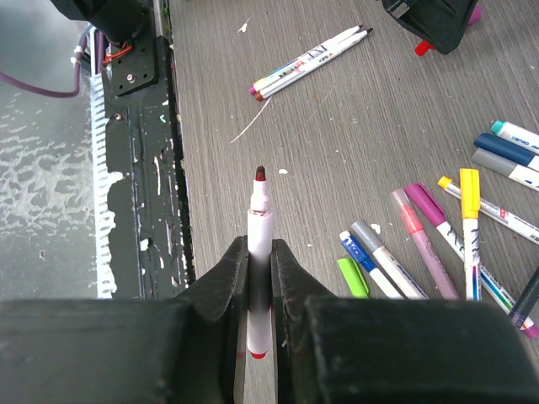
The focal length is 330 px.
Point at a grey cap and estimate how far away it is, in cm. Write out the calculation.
Pixel: (362, 231)
Edge pixels: (354, 222), (377, 248)
Span in pixels = √((377 − 354)² + (248 − 222)²) = 35 px
Actual span ≈ 2.9 cm
Depth = focal length × actual span ÷ span in pixels = 330 × 2.9 ÷ 35 = 27.3 cm
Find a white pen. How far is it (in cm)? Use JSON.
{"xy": [261, 212], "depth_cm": 11.3}
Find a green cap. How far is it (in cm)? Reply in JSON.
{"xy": [352, 275], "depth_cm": 28.5}
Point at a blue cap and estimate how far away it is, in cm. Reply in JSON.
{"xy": [489, 142], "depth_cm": 26.5}
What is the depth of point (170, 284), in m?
0.362
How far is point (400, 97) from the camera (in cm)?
30.9
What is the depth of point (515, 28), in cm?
28.3
